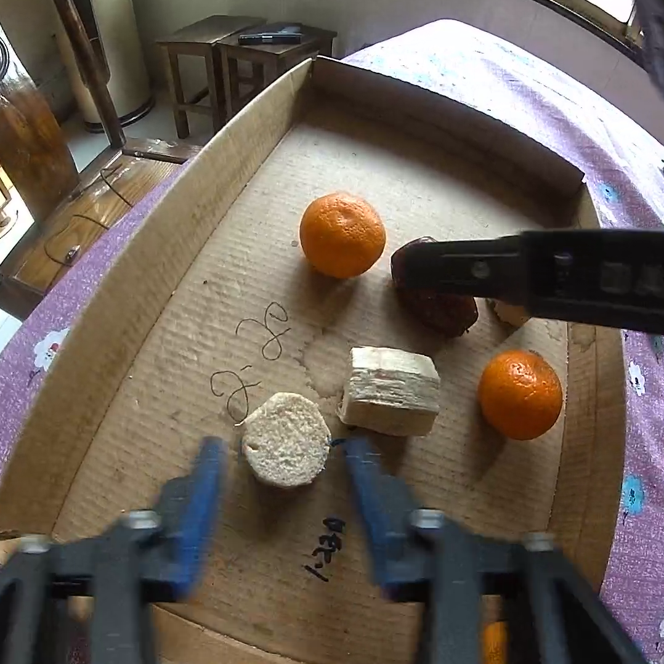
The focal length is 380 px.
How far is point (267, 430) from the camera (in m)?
0.112
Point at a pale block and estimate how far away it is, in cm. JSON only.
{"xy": [388, 391], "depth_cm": 11.6}
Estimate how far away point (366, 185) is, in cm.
19.1
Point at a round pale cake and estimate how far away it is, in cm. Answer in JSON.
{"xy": [286, 449], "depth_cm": 11.2}
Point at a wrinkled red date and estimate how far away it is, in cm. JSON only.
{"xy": [441, 310], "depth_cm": 14.3}
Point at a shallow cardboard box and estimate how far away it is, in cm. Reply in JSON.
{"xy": [263, 99], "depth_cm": 16.7}
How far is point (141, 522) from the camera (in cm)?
7.7
